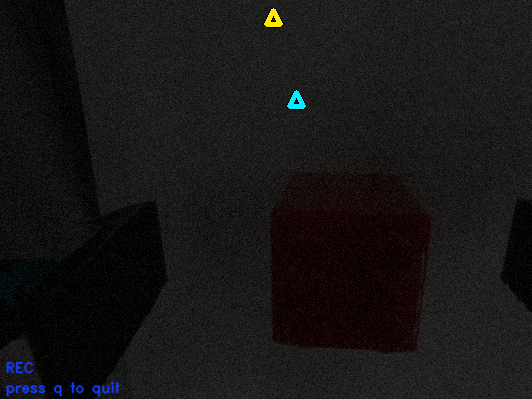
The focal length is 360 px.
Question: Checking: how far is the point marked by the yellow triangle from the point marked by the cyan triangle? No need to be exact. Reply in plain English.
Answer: The point marked by the yellow triangle and the point marked by the cyan triangle sit about 2 centimeters from each other.

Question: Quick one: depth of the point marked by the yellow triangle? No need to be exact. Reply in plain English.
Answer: The camera is separated from the point marked by the yellow triangle by 10 centimeters.

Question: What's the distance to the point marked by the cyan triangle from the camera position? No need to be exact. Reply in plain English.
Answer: In camera coordinates, the point marked by the cyan triangle has a depth of 10 centimeters.

